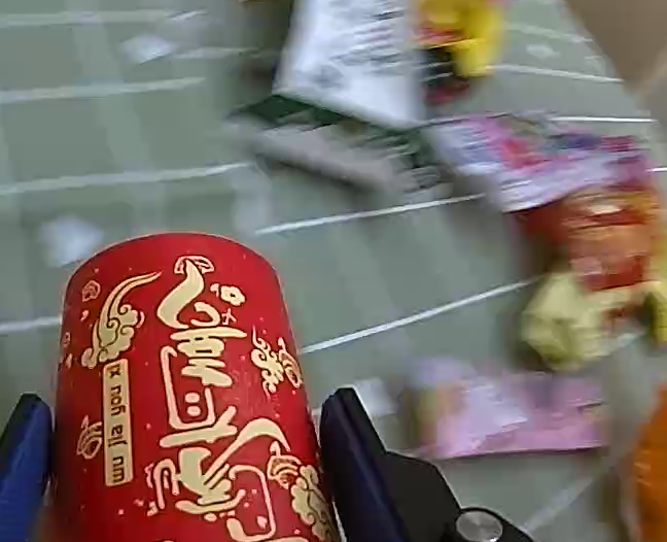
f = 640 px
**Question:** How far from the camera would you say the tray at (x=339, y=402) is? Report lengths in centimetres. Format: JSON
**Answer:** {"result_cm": null}

